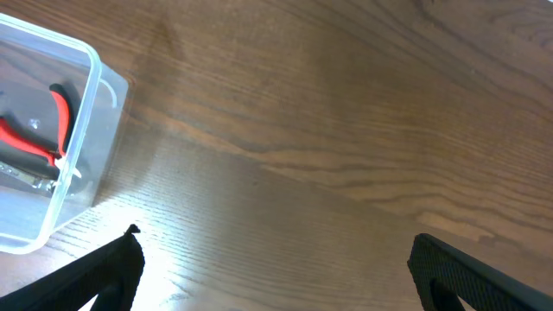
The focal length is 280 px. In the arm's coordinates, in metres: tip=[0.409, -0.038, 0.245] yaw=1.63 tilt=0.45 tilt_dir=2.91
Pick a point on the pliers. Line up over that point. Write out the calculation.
Pliers: at (56, 156)
Going straight down, the gripper lands at: (246, 181)
Offset right in the picture ≈ -0.214 m
Offset up in the picture ≈ 0.030 m
Picture right, in the arm's axes = (cos(yaw), sin(yaw)) = (cos(1.63), sin(1.63)) = (-0.059, 0.998)
Picture up, in the arm's axes = (-sin(yaw), cos(yaw)) = (-0.998, -0.059)
Move = offset right * picture right + offset up * picture up = -0.214 * (-0.059, 0.998) + 0.030 * (-0.998, -0.059) = (-0.017, -0.215) m
Goal = tip + move = (0.409, -0.038) + (-0.017, -0.215) = (0.392, -0.253) m
Length of the move = sqrt((-0.017)^2 + (-0.215)^2) = 0.216 m
Lined up before moving (within 0.02 m)? 0.216 >= 0.02, so no
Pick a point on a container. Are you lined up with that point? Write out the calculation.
Container: at (47, 59)
Going straight down, the gripper lands at: (246, 181)
Offset right in the picture ≈ -0.226 m
Offset up in the picture ≈ 0.141 m
Picture right, in the arm's axes = (cos(yaw), sin(yaw)) = (cos(1.63), sin(1.63)) = (-0.059, 0.998)
Picture up, in the arm's axes = (-sin(yaw), cos(yaw)) = (-0.998, -0.059)
Move = offset right * picture right + offset up * picture up = -0.226 * (-0.059, 0.998) + 0.141 * (-0.998, -0.059) = (-0.127, -0.234) m
Goal = tip + move = (0.409, -0.038) + (-0.127, -0.234) = (0.282, -0.272) m
Length of the move = sqrt((-0.127)^2 + (-0.234)^2) = 0.266 m
Lined up (within 0.02 m)? 0.266 >= 0.02, so no
